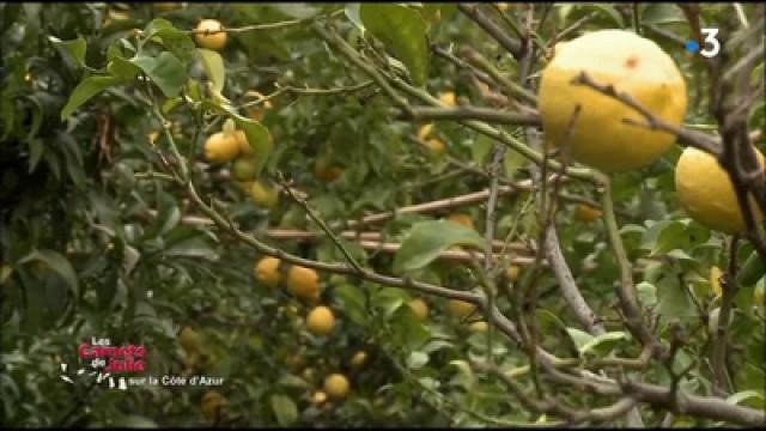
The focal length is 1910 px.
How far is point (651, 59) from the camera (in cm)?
95.2
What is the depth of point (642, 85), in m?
0.938
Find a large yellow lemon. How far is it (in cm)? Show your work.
Location: (605, 110)
Opposite edges: (540, 84), (685, 114)
Size in the image = sqrt((685 - 540)^2 + (114 - 84)^2) = 148 px
True size ≈ 7.3 cm
Distance = focal length * true size / size in the image = 1910 * 7.3 / 148 = 94.2 cm
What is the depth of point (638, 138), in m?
0.940
